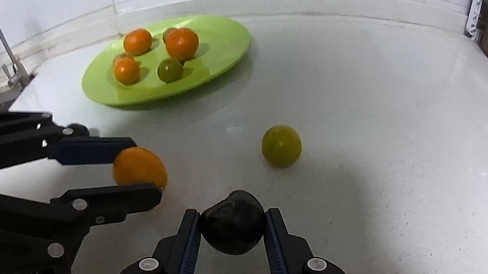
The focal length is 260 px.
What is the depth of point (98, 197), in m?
0.107
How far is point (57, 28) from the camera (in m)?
0.402
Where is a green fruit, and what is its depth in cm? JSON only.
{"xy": [280, 145], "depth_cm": 17.0}
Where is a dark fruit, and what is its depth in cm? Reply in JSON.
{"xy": [231, 225], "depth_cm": 10.5}
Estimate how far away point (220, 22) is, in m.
0.335
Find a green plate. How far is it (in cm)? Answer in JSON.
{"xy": [224, 38], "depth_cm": 30.9}
